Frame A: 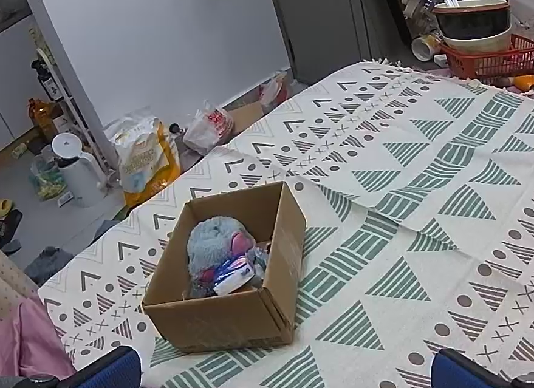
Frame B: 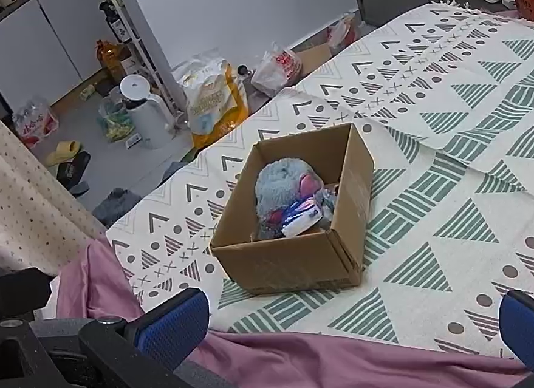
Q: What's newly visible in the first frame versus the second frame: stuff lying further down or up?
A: up
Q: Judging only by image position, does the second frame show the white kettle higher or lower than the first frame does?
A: higher
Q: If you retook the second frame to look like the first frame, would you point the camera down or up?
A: up
